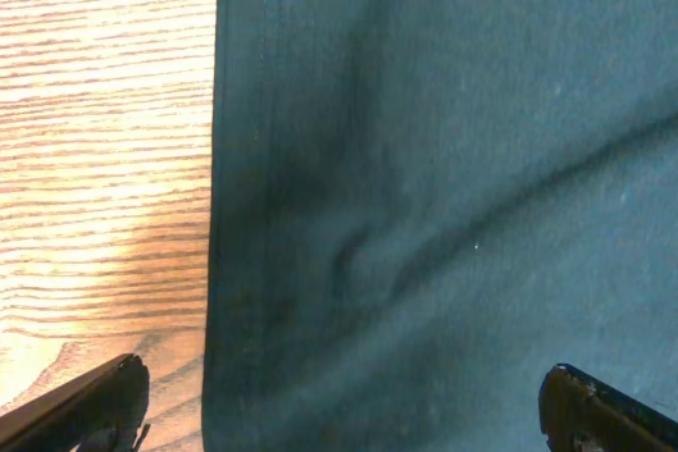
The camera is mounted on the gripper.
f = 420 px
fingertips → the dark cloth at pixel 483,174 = 9.2 centimetres
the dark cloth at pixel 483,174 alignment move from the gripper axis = right by 5.0 centimetres; up by 2.4 centimetres
